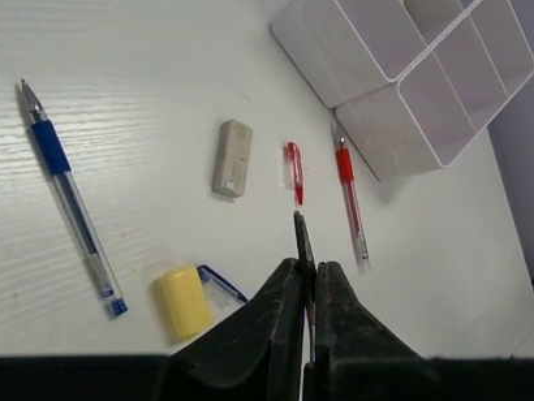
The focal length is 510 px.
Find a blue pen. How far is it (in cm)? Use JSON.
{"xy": [47, 141], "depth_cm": 26.9}
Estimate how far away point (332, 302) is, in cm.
10.6
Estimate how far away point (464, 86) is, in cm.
49.3
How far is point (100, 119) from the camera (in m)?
0.30
